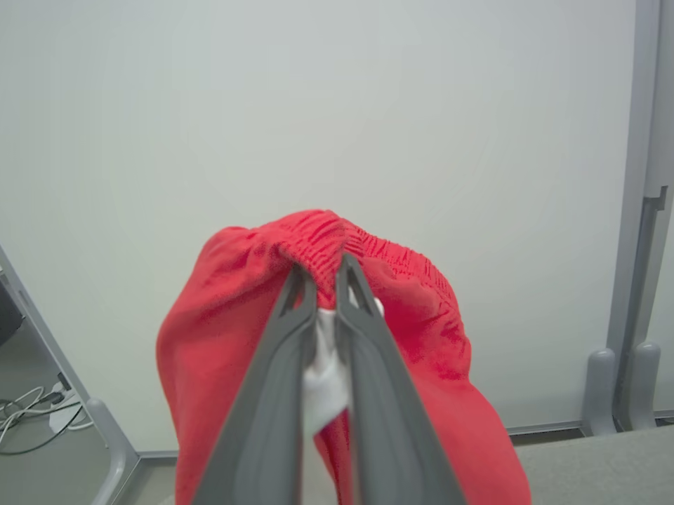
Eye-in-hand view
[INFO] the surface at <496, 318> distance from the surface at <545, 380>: 0.16 m
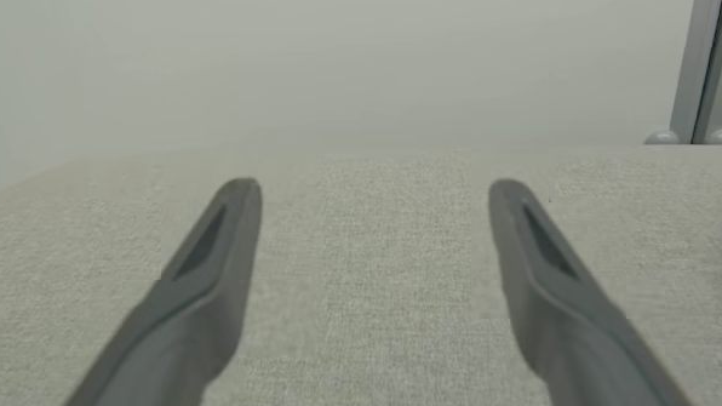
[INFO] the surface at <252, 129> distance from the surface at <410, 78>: 0.22 m
